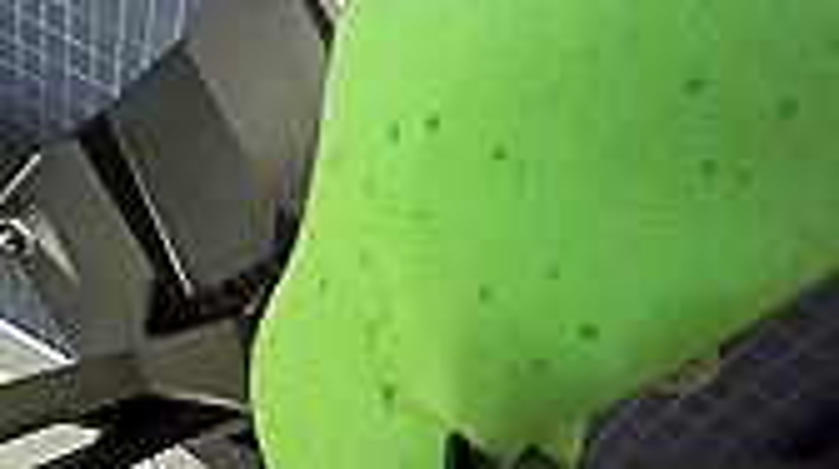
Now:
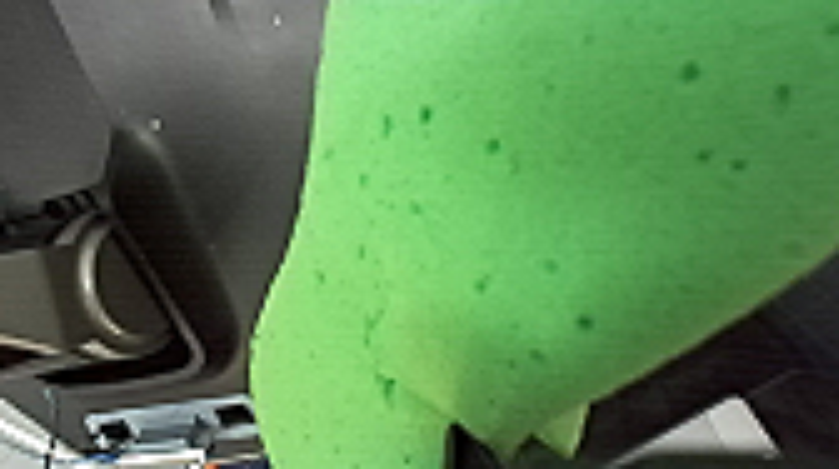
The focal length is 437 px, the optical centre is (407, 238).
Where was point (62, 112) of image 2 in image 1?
[236, 202]
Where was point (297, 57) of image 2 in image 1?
hidden
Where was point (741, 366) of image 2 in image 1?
out of view
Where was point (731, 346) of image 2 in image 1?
out of view
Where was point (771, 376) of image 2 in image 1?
out of view
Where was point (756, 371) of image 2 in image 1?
out of view
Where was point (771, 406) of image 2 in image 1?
out of view
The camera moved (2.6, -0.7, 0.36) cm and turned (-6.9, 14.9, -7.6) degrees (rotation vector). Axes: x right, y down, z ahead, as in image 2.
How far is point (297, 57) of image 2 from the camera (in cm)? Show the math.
Match in image 1: hidden, so can't triangulate
Depth by eye ~ 35.2 cm
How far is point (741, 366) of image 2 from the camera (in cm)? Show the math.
Match in image 1: out of view, so can't triangulate
Depth by eye ~ 50.9 cm
